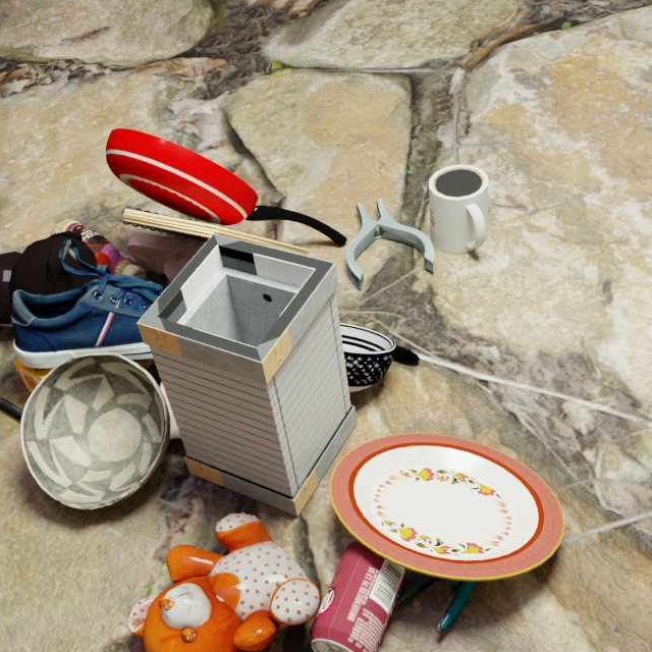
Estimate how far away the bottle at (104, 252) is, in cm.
134.9
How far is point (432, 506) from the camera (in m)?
0.93
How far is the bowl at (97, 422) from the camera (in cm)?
108.6
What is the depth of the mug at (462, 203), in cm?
122.2
